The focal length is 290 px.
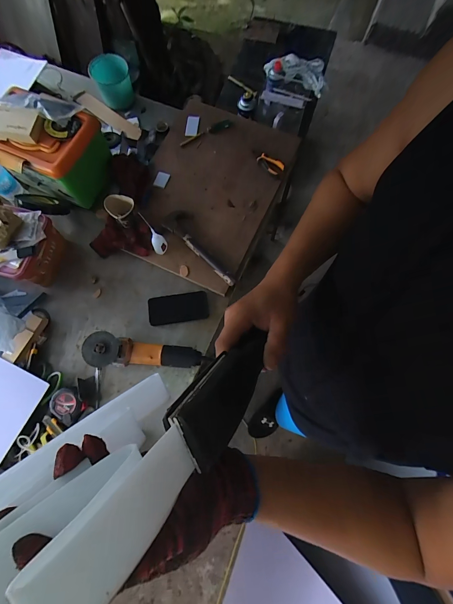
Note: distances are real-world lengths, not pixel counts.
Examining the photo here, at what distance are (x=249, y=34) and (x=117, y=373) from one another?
5.252 ft

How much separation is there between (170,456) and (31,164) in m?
0.84

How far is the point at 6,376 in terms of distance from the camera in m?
0.73

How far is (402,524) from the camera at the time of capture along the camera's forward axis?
286 millimetres

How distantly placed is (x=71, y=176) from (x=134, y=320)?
1.367ft

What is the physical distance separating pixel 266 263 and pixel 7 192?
3.989 feet

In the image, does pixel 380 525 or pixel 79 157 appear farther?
pixel 79 157

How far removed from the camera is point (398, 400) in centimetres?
37.7

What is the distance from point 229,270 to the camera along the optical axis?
0.82 meters

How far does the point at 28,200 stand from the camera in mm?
797

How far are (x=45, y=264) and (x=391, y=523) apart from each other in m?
0.90

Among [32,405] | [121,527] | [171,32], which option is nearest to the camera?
[121,527]

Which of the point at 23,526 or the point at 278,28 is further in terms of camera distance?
the point at 278,28

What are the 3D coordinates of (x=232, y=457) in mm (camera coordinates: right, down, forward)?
(5, 134, 250)

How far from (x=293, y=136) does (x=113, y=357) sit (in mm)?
895

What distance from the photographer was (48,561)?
132 millimetres

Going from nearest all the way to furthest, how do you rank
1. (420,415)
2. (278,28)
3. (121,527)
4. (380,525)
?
(121,527)
(380,525)
(420,415)
(278,28)

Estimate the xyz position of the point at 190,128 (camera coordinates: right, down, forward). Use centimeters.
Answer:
(-12.9, -61.4, 102.8)

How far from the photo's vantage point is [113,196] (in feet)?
2.61

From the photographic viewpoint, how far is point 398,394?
380mm

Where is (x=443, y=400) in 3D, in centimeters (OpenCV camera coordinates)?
(26.6, 12.1, 35.6)

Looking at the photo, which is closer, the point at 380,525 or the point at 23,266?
the point at 380,525

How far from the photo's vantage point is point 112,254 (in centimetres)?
87.4
